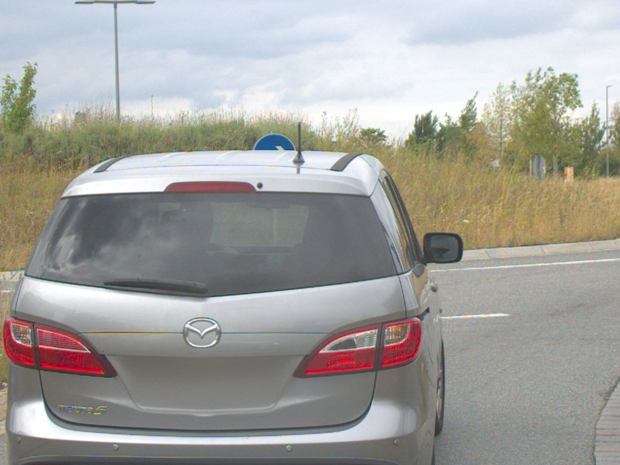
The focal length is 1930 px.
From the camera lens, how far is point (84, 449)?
721cm

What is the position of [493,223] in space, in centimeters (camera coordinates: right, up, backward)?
(246, 12, -2598)

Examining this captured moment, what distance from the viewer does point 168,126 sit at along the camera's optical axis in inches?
1229

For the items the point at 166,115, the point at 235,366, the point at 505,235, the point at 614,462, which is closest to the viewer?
the point at 235,366

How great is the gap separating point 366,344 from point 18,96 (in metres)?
27.0

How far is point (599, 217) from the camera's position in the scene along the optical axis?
1091 inches

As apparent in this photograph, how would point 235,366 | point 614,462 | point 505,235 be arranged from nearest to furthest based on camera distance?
point 235,366, point 614,462, point 505,235

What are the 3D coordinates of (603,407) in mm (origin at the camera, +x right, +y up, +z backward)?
(1830, -1081, -12096)

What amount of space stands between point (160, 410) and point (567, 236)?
19.6m

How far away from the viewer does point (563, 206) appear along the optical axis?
29576 mm

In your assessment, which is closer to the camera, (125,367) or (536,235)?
(125,367)

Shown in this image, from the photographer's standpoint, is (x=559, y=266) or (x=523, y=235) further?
(x=523, y=235)

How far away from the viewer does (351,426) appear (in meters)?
7.15

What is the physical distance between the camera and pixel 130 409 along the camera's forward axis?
282 inches

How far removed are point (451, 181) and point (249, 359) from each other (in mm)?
23538

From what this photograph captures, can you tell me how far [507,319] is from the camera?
675 inches

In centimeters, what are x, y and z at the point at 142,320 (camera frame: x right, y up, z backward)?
(-62, -32, -713)

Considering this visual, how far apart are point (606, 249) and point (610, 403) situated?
1404cm

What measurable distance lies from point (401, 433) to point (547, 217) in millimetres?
19895

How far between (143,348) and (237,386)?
376mm

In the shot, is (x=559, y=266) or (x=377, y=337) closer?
(x=377, y=337)

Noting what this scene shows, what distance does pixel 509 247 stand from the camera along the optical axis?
83.2ft

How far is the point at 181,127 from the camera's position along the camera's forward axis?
104 ft
